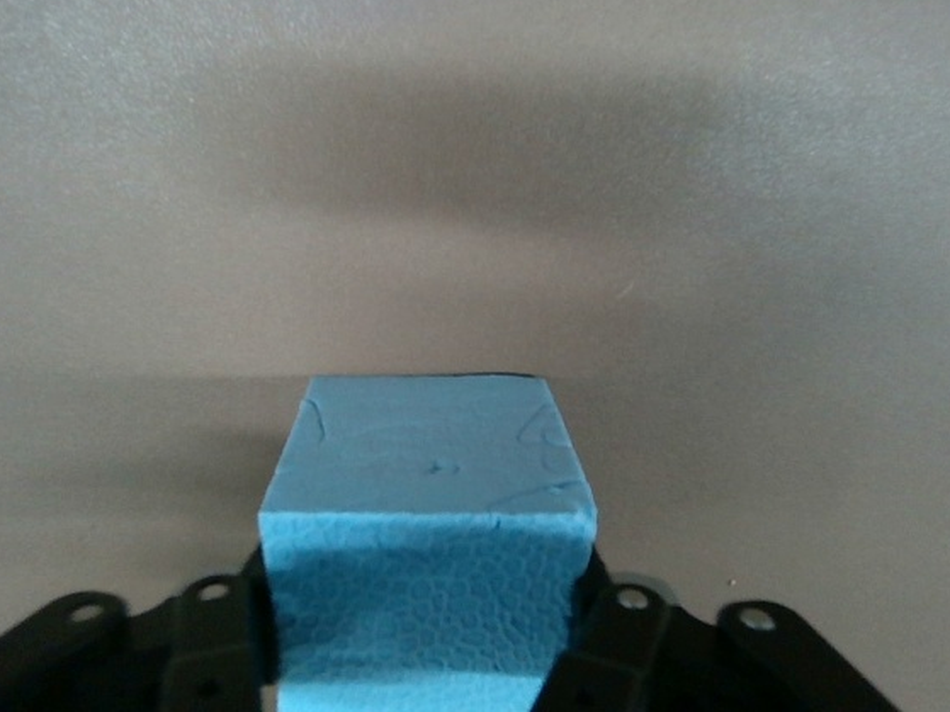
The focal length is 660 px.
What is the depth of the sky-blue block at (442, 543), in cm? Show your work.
True size ≈ 5.9 cm
Endpoints: (262, 543), (592, 543)
Size in the image = 592 - 262 = 330 px
Depth = focal length · true size / size in the image = 660 · 5.9 / 330 = 11.8 cm
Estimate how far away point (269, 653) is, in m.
0.12
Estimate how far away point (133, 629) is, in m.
0.11
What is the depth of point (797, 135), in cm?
16.0
